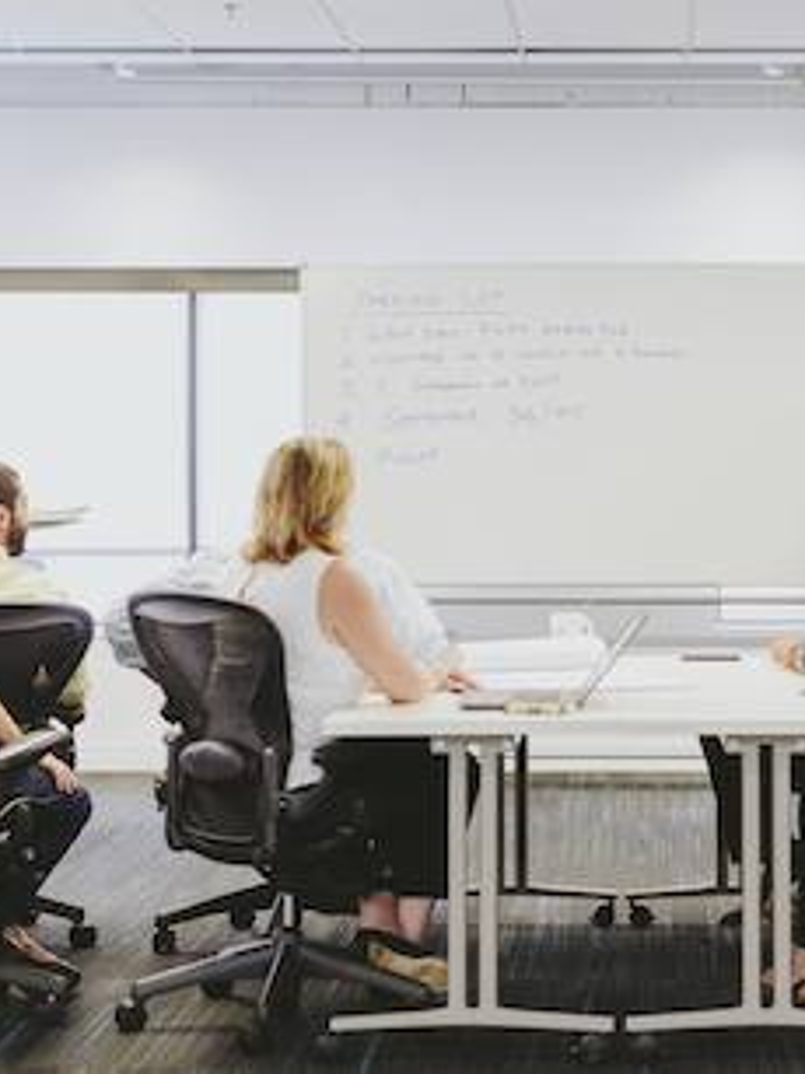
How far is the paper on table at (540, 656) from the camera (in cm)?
338.9
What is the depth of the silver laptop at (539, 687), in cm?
285.4
